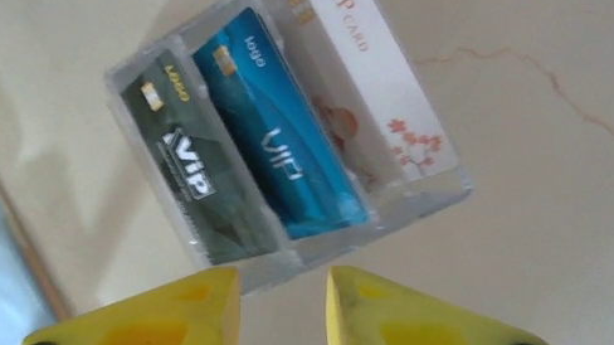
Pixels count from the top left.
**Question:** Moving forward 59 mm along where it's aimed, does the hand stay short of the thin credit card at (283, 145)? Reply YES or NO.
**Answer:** YES.

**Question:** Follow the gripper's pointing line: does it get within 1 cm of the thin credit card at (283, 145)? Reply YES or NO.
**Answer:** NO.

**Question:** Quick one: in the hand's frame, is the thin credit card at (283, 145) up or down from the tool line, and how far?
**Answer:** Down: 23 mm.

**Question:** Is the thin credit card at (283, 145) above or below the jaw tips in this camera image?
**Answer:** Above.

